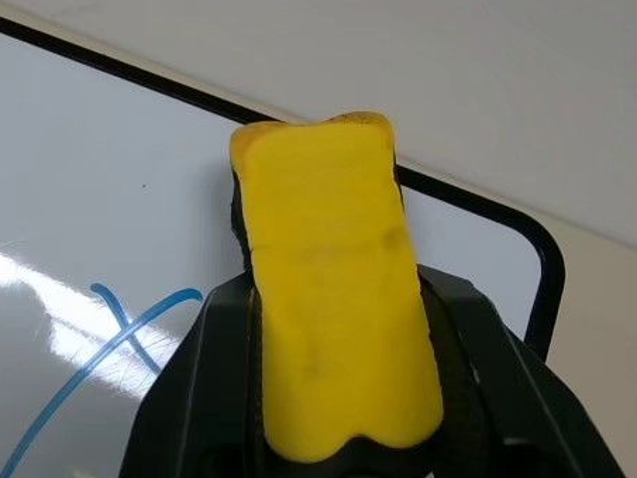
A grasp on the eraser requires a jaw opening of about 2.6 cm.
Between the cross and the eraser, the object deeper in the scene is the cross.
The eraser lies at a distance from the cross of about 5.4 cm.
